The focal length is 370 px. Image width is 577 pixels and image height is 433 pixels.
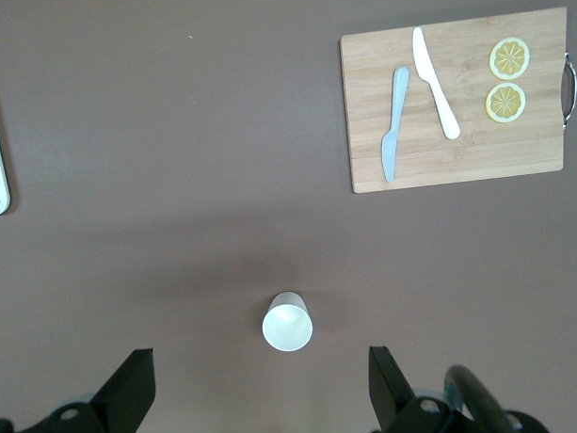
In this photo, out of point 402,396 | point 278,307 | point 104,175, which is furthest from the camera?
point 104,175

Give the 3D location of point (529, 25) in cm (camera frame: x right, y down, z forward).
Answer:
(36.2, -28.7, 55.0)

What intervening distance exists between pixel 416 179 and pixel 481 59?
0.203m

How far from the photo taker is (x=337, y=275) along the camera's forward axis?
2.051 ft

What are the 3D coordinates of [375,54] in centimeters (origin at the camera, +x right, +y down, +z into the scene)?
(13.2, -24.8, 55.8)

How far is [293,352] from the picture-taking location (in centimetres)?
65.2

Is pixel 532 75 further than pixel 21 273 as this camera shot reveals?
No

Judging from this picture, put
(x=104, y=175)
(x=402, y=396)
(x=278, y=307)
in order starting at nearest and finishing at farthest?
(x=402, y=396), (x=278, y=307), (x=104, y=175)

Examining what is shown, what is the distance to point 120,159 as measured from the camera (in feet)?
1.962

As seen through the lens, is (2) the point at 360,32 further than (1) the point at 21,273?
No

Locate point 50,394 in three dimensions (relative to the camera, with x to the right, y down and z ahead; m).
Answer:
(-0.452, 0.338, 0.676)

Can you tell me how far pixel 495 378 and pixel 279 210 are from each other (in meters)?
0.498

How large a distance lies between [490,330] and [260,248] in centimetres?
43.1

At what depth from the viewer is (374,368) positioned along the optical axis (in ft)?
0.465

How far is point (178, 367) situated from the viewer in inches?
26.03

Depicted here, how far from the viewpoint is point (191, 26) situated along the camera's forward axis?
1.844 ft

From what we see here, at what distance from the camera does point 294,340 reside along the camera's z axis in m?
0.560

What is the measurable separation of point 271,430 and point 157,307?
0.319 meters

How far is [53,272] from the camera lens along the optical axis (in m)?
0.634

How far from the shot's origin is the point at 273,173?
0.598 m

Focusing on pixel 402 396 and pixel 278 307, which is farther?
pixel 278 307

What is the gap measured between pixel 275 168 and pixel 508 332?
0.500 m

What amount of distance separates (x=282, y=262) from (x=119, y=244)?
284 mm
